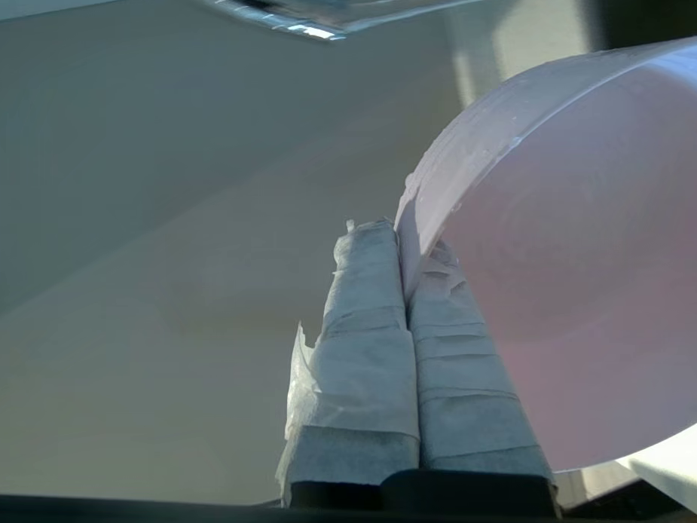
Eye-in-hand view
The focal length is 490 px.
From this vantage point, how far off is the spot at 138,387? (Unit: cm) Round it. 48
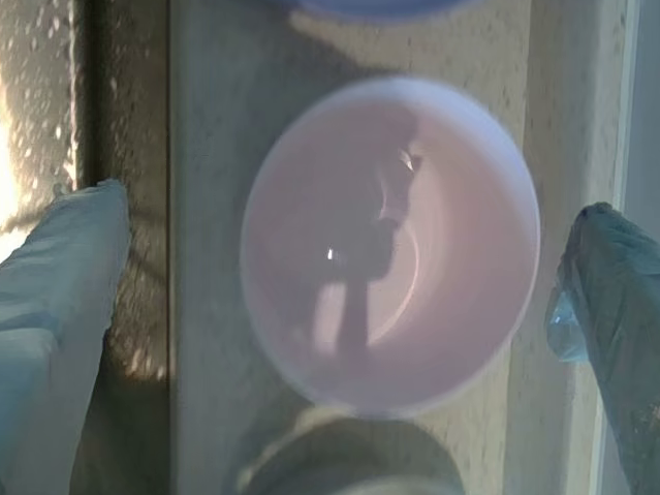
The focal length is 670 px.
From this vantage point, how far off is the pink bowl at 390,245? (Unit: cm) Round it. 30
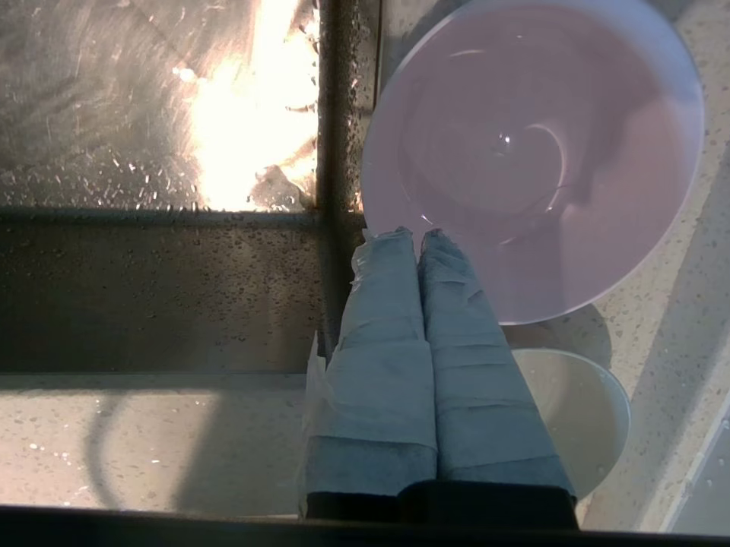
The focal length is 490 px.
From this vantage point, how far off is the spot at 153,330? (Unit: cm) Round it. 32
